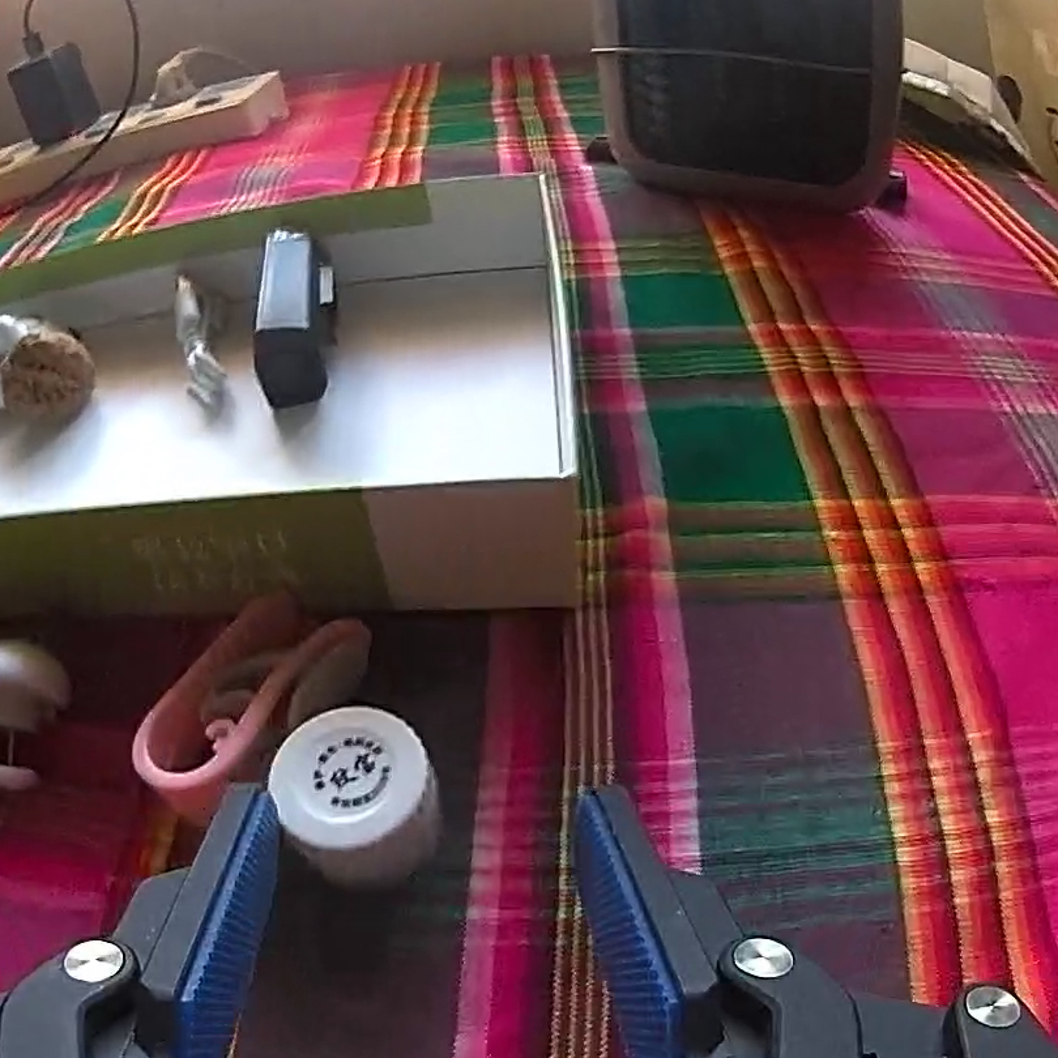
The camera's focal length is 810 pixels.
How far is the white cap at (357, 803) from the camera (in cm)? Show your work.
Physical span ≈ 3.0 cm
Opposite edges: (327, 711), (385, 884)
Span in the image = √((385 − 327)² + (884 − 711)²) = 182 px
Distance from the camera = focal length × physical span ÷ span in the image = 810 × 3.0 ÷ 182 = 13.4 cm
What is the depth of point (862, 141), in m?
0.220
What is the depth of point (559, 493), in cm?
13.6
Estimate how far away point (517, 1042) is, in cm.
11.1
